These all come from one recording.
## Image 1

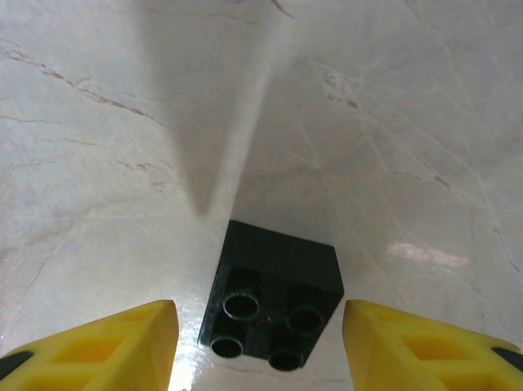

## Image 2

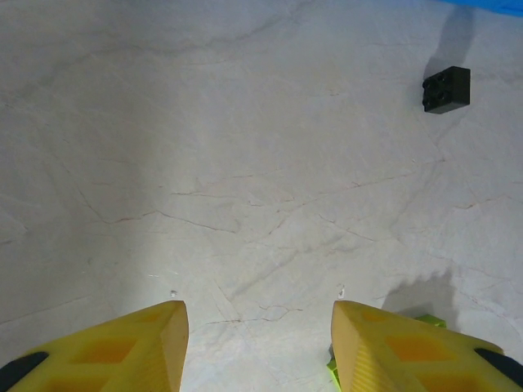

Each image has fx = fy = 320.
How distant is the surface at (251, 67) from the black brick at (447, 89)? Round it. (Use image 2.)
Measured in 3D, the distance from the black brick at (447, 89) to the surface at (251, 67) is 17cm.

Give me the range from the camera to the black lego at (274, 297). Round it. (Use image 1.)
The camera is separated from the black lego at (274, 297) by 8cm.

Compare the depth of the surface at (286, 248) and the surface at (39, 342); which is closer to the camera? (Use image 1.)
Between the surface at (286, 248) and the surface at (39, 342), the one that comes first in depth is the surface at (39, 342).

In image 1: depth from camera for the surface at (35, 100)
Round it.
The camera is separated from the surface at (35, 100) by 8cm.

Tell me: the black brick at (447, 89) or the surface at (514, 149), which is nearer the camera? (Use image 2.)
Comparing the black brick at (447, 89) and the surface at (514, 149), the smaller distance from the camera belongs to the black brick at (447, 89).

